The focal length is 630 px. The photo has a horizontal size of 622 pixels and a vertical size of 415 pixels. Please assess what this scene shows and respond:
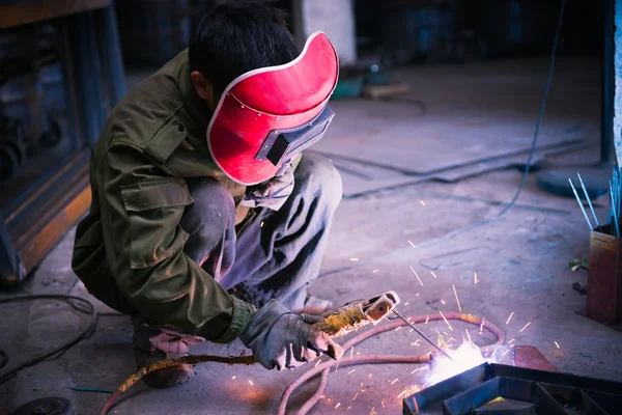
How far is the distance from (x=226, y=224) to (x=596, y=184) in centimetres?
266

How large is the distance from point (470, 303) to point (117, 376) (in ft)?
4.60

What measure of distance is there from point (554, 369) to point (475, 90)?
6.03 m

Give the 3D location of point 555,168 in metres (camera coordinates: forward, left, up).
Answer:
(4.36, -1.68, 0.27)

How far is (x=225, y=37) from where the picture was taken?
69.9 inches

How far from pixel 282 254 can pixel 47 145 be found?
402 cm

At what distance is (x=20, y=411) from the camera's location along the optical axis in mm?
2014

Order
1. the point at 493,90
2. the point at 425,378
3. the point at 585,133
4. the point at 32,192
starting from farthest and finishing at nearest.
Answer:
1. the point at 493,90
2. the point at 585,133
3. the point at 32,192
4. the point at 425,378

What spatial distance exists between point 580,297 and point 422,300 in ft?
2.08

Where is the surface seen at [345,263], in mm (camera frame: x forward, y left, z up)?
(3107, -171, -273)

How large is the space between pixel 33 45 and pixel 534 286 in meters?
4.55

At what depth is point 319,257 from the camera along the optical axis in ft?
8.11

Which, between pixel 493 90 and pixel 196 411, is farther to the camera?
pixel 493 90

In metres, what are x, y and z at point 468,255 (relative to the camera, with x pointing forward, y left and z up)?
(3.07, -0.76, -0.23)

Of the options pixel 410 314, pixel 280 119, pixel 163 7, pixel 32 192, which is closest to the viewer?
pixel 280 119

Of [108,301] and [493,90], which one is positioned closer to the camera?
[108,301]

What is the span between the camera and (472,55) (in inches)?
404

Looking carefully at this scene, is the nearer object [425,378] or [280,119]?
[280,119]

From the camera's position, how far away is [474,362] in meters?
2.09

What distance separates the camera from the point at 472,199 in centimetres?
390

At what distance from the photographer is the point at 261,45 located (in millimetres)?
1778

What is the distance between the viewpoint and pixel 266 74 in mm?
1697

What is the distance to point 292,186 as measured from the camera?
231 centimetres
